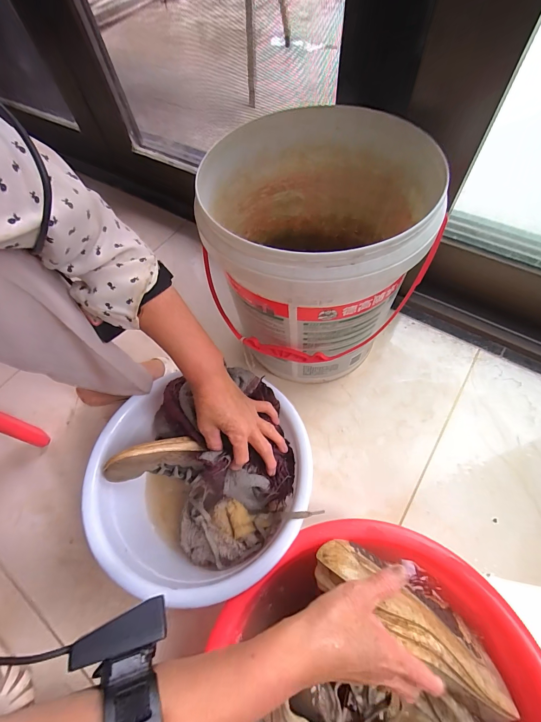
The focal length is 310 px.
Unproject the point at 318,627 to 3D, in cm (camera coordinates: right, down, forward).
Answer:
(4.0, 22.2, 26.2)

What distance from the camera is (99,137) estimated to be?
34.46 inches

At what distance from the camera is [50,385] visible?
0.654 metres

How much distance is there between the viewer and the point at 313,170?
52.8 centimetres

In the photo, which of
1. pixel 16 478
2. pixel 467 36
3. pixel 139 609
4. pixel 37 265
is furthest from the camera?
pixel 16 478

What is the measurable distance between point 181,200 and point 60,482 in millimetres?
758

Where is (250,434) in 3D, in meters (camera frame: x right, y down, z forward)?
(-0.027, 0.097, 0.418)

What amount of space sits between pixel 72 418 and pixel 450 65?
0.811 meters

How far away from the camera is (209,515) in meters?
0.455

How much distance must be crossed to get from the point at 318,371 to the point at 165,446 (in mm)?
282

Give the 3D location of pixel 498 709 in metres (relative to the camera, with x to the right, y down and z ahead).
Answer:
(0.218, 0.332, 0.300)

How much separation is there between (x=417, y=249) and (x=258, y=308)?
0.684 ft

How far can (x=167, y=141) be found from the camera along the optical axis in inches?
42.33

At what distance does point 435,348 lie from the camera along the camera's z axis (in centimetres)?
64.1

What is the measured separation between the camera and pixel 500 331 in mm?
630

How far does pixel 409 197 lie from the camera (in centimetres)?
49.6

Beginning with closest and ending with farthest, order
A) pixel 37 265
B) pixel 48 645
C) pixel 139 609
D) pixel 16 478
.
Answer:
pixel 139 609 → pixel 37 265 → pixel 48 645 → pixel 16 478

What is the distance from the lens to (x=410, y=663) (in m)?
0.274

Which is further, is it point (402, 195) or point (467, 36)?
point (402, 195)

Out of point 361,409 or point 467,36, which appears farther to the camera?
point 361,409

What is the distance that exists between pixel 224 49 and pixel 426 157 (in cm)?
225.8

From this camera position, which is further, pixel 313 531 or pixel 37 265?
pixel 313 531

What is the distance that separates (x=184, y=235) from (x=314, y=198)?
43.8cm
